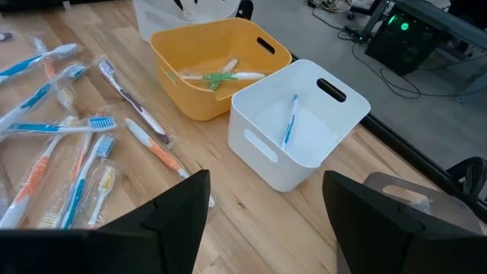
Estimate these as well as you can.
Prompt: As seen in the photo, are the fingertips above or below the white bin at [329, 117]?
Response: below

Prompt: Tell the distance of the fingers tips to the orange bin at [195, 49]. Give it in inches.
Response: 14.8 inches

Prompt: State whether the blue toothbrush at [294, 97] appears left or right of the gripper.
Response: right

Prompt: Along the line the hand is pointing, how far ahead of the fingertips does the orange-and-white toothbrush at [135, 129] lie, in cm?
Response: 22.2 centimeters

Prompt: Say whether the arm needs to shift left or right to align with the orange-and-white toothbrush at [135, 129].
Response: left

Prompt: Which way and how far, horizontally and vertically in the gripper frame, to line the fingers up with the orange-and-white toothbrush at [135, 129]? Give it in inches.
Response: left: 6.2 inches, down: 2.0 inches

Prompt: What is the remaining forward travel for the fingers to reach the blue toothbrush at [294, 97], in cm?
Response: 34.2 centimeters

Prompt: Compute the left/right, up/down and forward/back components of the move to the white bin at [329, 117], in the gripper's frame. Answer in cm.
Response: right: 13.7 centimeters, down: 6.1 centimeters, forward: 31.7 centimeters

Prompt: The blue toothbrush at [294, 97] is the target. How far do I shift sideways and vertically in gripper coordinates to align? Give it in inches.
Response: right: 3.1 inches, down: 1.3 inches

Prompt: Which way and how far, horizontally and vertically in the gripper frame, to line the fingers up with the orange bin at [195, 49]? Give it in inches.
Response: left: 3.8 inches, up: 2.0 inches

